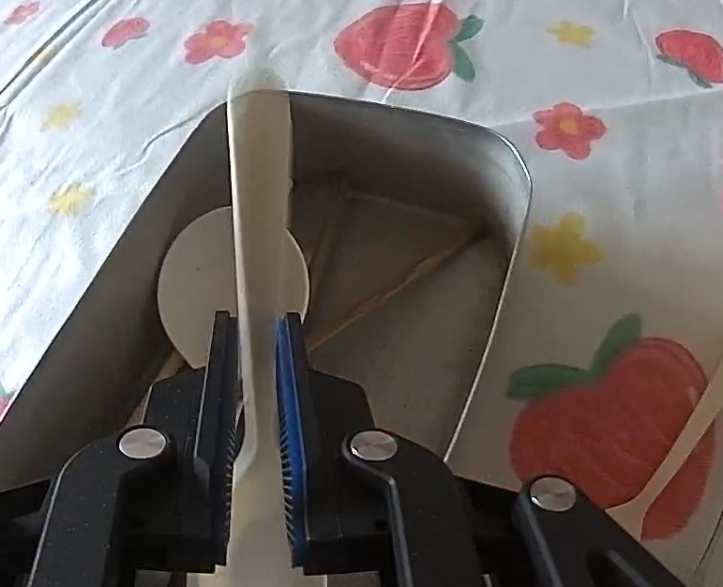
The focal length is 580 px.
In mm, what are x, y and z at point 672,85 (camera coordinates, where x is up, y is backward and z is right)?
(98, -260, 169)

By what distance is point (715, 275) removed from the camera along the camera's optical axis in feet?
0.681

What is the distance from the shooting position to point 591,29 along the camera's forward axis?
0.286 m

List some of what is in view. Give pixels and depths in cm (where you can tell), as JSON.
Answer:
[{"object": "white spatula", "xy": [193, 280], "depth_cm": 19.5}, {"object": "metal tray", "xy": [504, 271]}, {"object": "white plastic spoon", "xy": [259, 168]}]

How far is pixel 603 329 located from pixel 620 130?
10.4cm

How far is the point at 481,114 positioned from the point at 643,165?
0.082 m

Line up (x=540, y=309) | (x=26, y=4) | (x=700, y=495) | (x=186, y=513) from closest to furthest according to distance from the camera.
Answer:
1. (x=186, y=513)
2. (x=700, y=495)
3. (x=540, y=309)
4. (x=26, y=4)

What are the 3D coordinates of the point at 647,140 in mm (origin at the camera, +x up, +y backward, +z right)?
(65, -244, 139)

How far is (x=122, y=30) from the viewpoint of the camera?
1.111 ft

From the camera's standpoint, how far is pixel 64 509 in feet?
0.213

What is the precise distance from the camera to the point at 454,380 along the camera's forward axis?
0.202m

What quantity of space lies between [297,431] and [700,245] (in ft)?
0.663

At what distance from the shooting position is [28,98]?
12.36 inches

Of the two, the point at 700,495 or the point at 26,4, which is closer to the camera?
the point at 700,495

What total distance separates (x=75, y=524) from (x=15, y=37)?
1.460 ft

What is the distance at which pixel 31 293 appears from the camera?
0.237 metres

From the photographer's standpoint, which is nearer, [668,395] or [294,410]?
[294,410]

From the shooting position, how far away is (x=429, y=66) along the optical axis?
28.3cm
